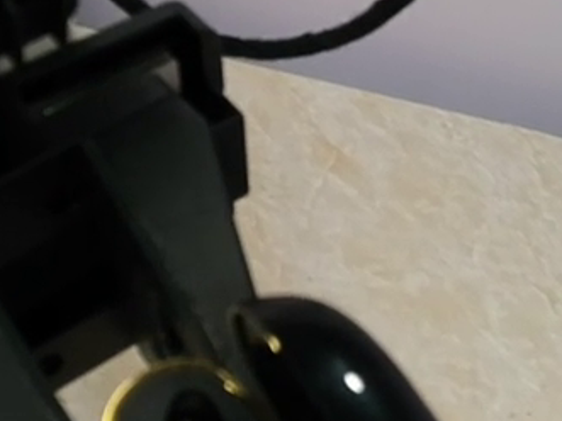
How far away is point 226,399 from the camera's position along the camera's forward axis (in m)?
0.12

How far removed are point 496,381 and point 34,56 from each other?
41.6 cm

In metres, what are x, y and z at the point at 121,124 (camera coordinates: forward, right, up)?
(0.148, -0.028, 0.015)

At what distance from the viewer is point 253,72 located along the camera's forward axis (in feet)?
2.14

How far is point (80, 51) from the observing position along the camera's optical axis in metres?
0.16

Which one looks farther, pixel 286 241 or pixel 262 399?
pixel 286 241

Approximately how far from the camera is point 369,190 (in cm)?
60.1

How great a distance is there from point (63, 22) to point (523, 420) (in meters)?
0.45

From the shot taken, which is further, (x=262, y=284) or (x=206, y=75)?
(x=262, y=284)

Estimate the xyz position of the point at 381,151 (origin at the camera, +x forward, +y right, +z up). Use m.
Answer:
(0.639, 0.074, 0.043)

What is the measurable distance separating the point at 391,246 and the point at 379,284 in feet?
0.12

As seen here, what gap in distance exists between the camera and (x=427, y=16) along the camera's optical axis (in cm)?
70.9

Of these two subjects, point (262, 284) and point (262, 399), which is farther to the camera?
point (262, 284)

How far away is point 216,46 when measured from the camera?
0.569 feet

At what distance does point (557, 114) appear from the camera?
0.81m

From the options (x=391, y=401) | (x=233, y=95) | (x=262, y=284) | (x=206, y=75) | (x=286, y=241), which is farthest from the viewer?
(x=233, y=95)

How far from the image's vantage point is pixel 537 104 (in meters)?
0.80

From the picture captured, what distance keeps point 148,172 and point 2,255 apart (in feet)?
0.10

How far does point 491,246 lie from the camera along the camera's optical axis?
0.61 m

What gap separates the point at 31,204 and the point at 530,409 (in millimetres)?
426

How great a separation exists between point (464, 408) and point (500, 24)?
0.37 m

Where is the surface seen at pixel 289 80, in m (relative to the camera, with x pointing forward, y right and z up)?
(0.659, 0.006, 0.100)

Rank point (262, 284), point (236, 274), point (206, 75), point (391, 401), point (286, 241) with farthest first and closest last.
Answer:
point (286, 241)
point (262, 284)
point (206, 75)
point (236, 274)
point (391, 401)
